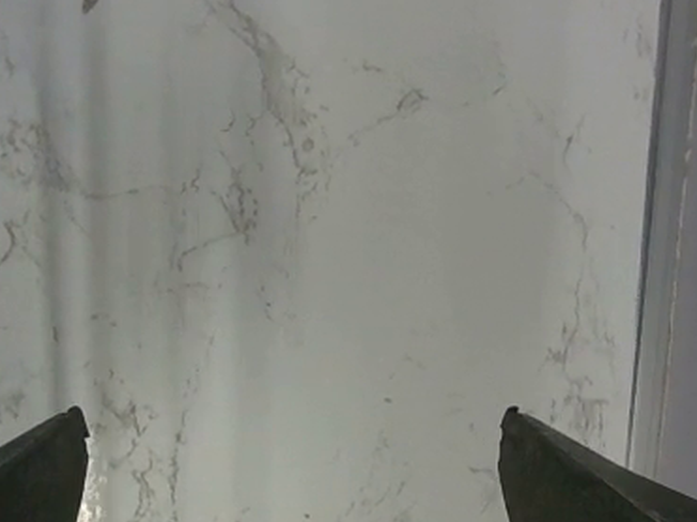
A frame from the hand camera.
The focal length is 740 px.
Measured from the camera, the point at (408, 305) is 27.3 centimeters away.
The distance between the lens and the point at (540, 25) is 29.1 centimeters.
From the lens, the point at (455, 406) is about 28.3 centimeters away.
